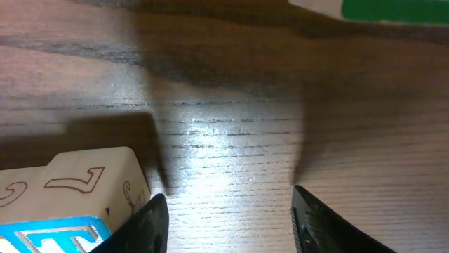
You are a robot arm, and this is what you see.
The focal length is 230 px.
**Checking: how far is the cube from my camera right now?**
roughly 0.068 m

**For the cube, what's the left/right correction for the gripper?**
left: 0.046 m

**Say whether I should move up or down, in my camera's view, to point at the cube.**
up

